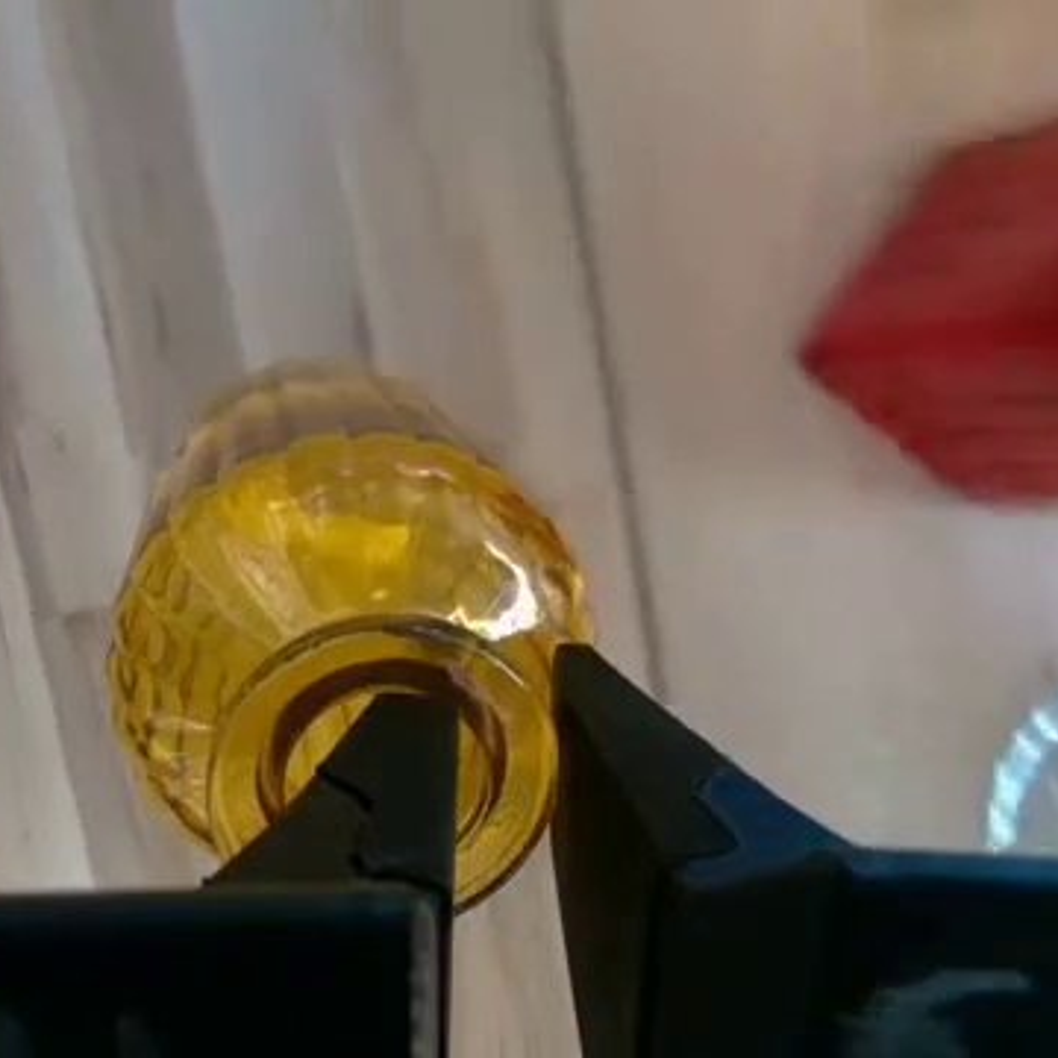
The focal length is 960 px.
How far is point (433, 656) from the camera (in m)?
0.101
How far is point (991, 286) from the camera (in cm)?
14.8
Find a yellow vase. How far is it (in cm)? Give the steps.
Location: (354, 571)
Opposite edges: (129, 580), (546, 665)
Size in the image = √((546 − 129)² + (665 − 580)²) = 426 px
Actual size ≈ 5.1 cm
Distance from the camera = focal length × actual size / size in the image = 960 × 5.1 / 426 = 11.5 cm
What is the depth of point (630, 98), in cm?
17.7
